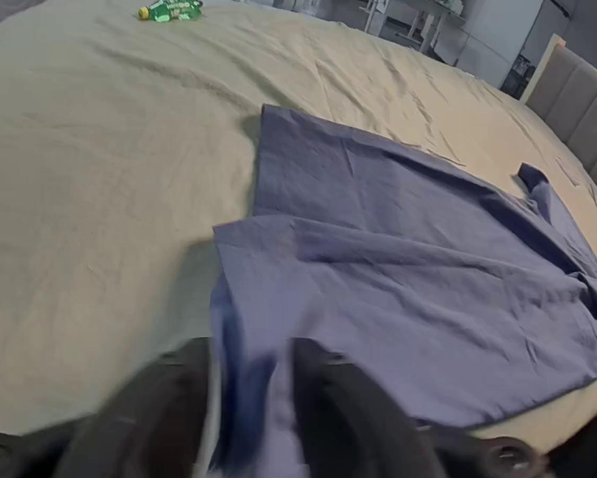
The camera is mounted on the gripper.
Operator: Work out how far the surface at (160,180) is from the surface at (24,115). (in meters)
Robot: 0.210 m.
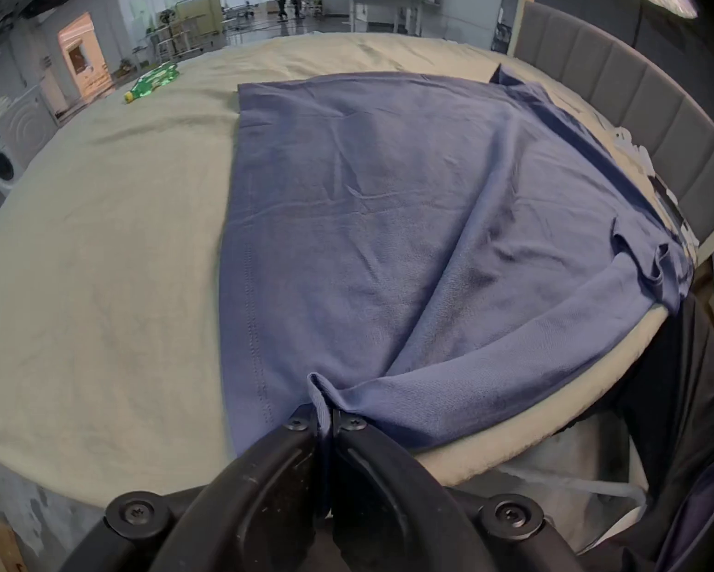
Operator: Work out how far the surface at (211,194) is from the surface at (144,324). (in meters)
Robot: 0.110 m.
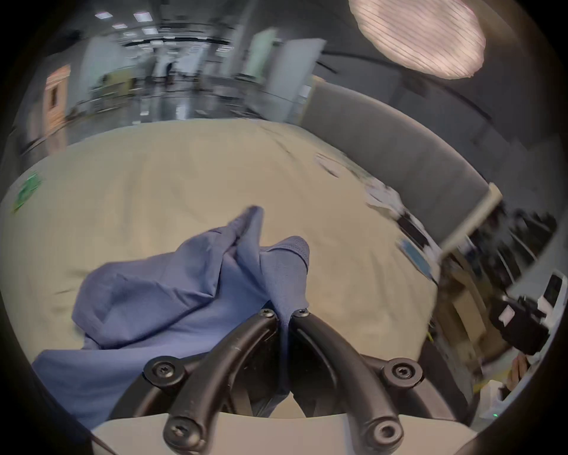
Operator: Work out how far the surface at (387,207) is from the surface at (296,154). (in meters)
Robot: 0.385 m.
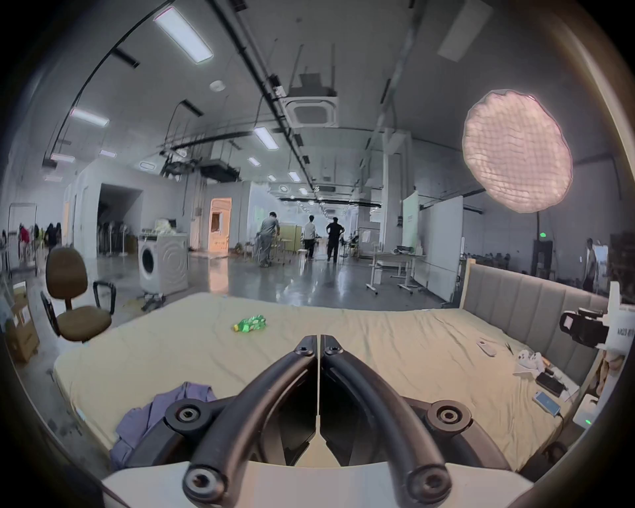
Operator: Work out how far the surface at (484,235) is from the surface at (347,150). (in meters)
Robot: 7.938 m.
